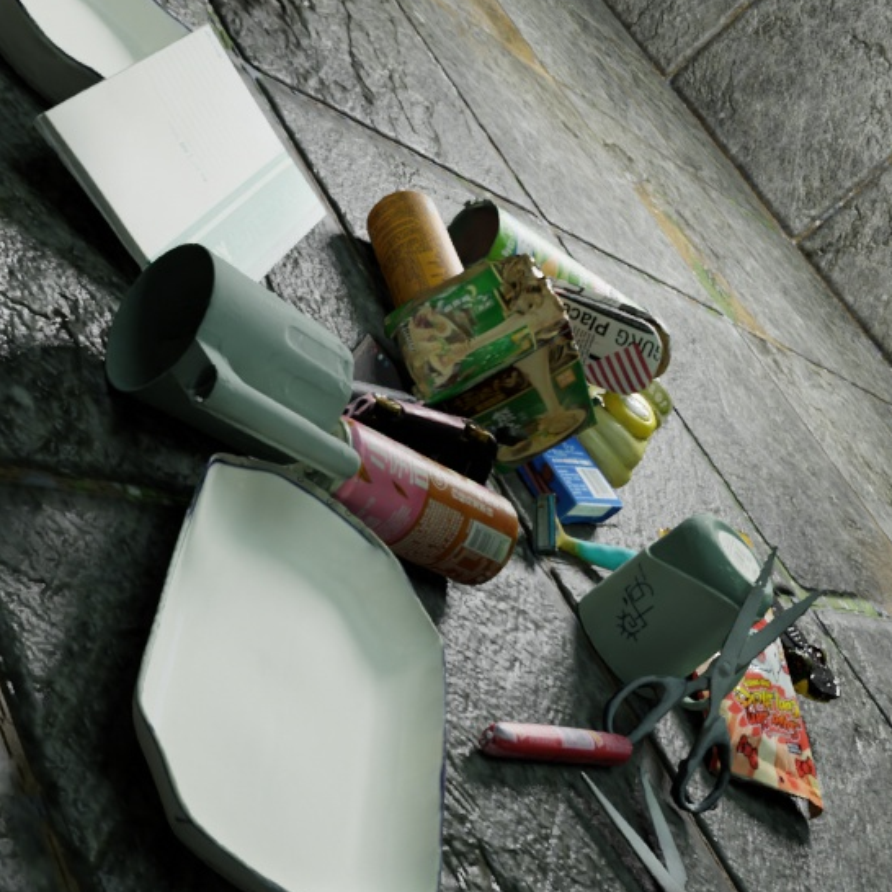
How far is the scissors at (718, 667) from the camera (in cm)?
92.3
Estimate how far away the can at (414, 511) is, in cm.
84.0
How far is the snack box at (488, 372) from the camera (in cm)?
102.9
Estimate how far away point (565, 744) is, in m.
0.821
